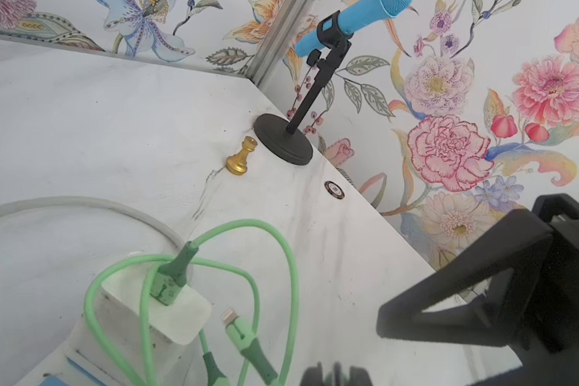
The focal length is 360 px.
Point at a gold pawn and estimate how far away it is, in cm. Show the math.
Location: (238, 161)
Edges: (231, 171), (256, 142)
Apparent size = √((256 − 231)² + (171 − 142)²) = 38 px
Physical size ≈ 4.9 cm
Depth = focal length × physical size ÷ apparent size = 360 × 4.9 ÷ 38 = 46.4 cm
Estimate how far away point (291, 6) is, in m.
0.743
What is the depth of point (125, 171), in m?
0.347
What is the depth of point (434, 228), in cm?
71.1
